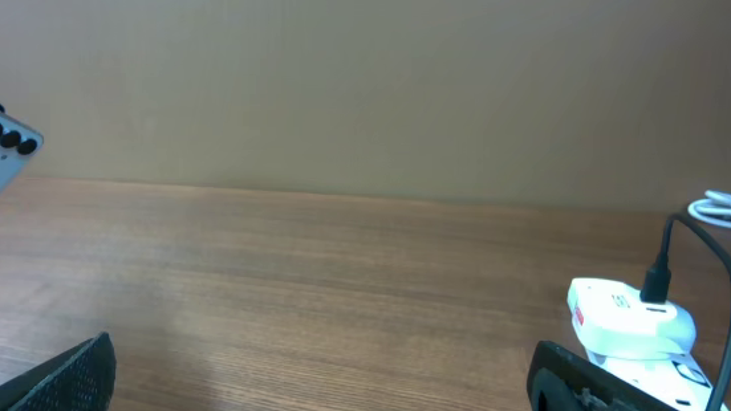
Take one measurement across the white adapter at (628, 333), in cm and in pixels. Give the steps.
Real size ≈ 5.3 cm
Edges: (625, 359), (635, 289)
Size in the image = sqrt((635 - 625)^2 + (359 - 289)^2) = 71 px
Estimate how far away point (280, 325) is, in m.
0.388
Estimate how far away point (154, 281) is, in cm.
45.9
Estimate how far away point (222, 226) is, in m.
0.569
